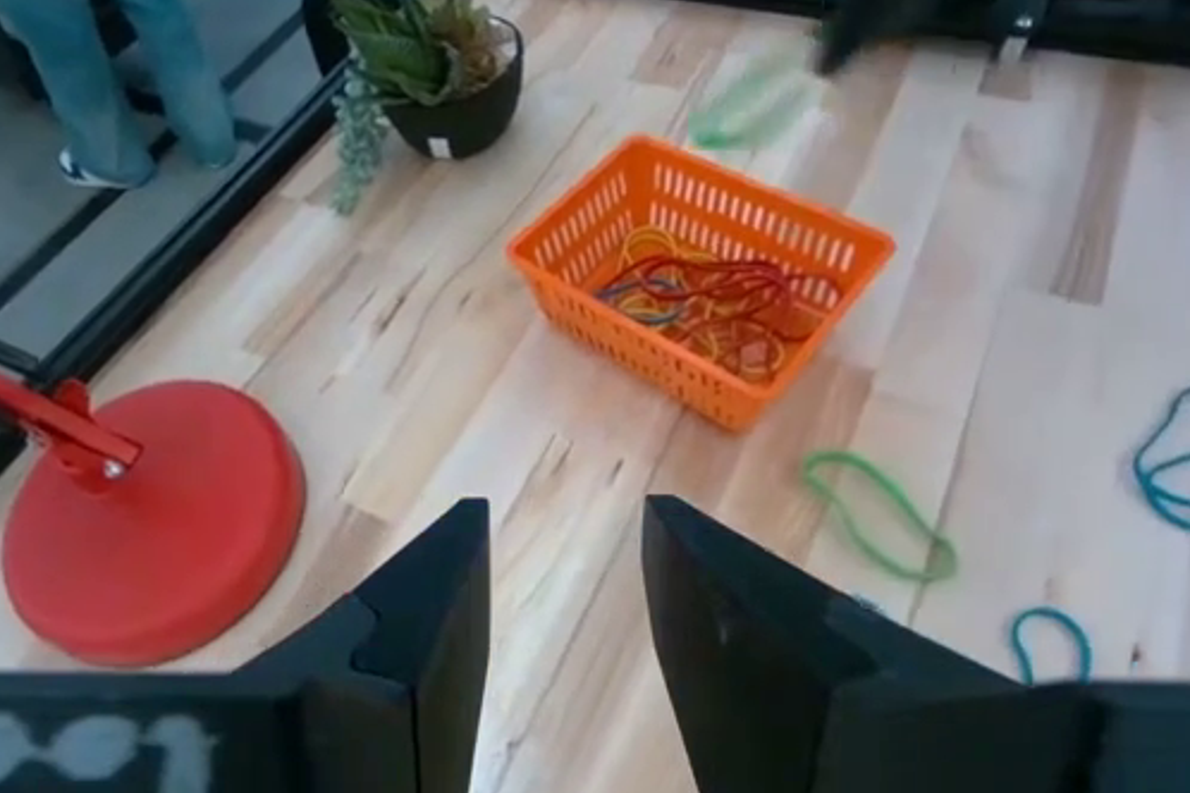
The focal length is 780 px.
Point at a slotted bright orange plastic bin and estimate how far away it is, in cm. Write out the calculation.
Position in the image: (732, 218)
Edge pixels: (628, 370), (744, 177)
Apparent span = √((744 - 628)² + (370 - 177)²) = 225 px
Real span ≈ 11.5 cm
Depth = focal length × real span / apparent span = 780 × 11.5 / 225 = 39.9 cm
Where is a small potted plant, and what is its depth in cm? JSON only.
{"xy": [436, 53], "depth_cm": 45.4}
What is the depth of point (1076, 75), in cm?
48.4
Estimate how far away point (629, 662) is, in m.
0.32
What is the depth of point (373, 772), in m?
0.04
